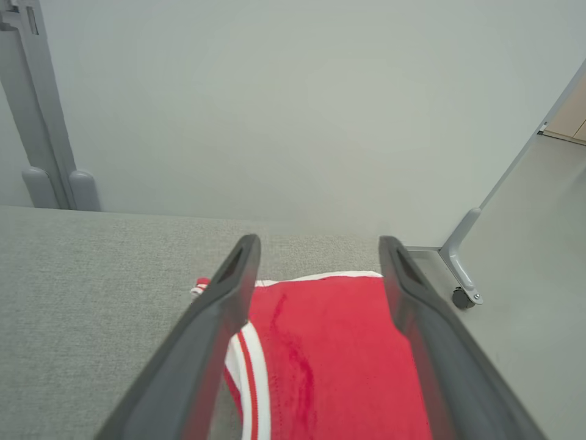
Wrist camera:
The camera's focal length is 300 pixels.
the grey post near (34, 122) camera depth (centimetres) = 50
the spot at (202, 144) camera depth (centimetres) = 58
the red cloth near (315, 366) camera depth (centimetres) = 20
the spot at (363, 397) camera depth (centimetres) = 19
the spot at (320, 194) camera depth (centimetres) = 70
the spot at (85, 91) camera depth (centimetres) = 49
